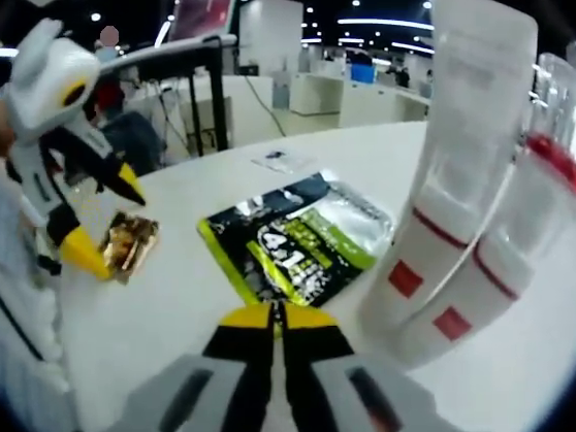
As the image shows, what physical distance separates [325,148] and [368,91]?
7.939 ft

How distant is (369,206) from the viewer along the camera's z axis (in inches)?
8.53

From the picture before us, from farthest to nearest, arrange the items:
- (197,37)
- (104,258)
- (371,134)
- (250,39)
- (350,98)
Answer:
(250,39) → (350,98) → (371,134) → (197,37) → (104,258)

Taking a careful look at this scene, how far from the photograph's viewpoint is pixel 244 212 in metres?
0.191

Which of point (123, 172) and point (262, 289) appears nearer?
point (262, 289)

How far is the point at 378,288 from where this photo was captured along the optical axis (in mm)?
100

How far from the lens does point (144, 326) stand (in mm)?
105

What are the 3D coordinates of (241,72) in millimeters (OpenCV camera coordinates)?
(-830, -2606, 3232)

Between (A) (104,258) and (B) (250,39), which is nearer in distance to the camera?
(A) (104,258)

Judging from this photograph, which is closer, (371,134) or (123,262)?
(123,262)

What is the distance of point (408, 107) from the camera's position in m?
2.097

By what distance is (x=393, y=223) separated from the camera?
0.646 feet

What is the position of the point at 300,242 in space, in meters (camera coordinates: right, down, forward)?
(0.010, 0.021, 0.166)

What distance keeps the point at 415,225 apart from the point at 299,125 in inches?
116.81

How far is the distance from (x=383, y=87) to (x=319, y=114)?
142.8 centimetres

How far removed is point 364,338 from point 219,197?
18.5 centimetres

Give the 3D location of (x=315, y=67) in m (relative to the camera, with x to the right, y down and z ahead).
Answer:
(0.442, -2.249, 2.702)

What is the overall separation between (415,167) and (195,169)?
335mm

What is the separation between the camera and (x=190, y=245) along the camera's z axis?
163mm

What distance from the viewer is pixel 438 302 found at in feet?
0.228

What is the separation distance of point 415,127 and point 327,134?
368 mm

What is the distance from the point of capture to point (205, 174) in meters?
0.250

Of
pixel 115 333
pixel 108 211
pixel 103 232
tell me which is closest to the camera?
pixel 115 333
